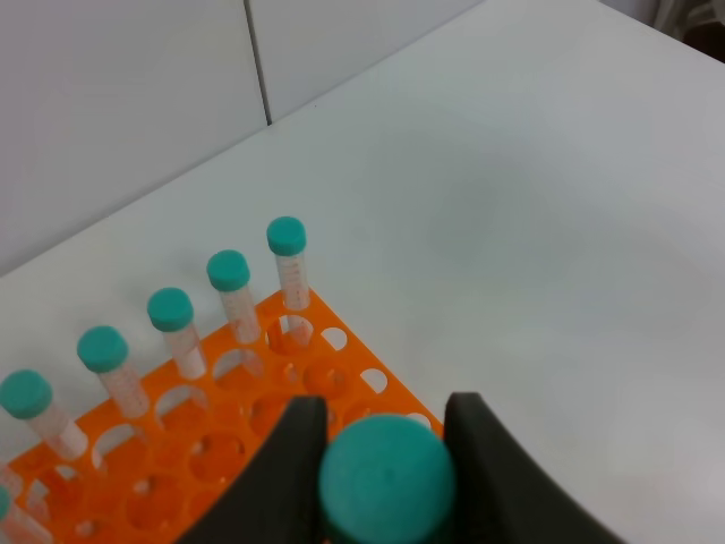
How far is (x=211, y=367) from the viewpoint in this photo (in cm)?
39.2

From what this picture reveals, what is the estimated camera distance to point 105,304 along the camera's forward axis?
491 millimetres

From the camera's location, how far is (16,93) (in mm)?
432

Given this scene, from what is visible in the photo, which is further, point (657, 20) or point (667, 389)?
point (657, 20)

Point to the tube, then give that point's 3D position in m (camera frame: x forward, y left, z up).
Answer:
[387, 482], at (0.097, -0.003, -0.029)

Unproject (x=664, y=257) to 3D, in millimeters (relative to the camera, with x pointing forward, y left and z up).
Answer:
(517, -221, 13)

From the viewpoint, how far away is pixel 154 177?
556 mm

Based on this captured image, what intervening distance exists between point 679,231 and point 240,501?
520 millimetres

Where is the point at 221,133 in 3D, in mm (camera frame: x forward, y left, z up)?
(577, 123, 119)

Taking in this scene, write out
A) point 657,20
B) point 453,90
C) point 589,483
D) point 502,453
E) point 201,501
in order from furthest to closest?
point 657,20 > point 453,90 > point 589,483 > point 201,501 > point 502,453

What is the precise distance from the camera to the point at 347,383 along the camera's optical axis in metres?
0.399

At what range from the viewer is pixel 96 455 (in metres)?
0.369

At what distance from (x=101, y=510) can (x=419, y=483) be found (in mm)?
303

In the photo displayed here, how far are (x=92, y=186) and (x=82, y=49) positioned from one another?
11.0cm

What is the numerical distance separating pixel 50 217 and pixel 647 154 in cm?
48.1

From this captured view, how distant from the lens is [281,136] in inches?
23.77

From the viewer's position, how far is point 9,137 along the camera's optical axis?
0.447 metres

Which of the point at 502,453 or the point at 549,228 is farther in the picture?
the point at 549,228
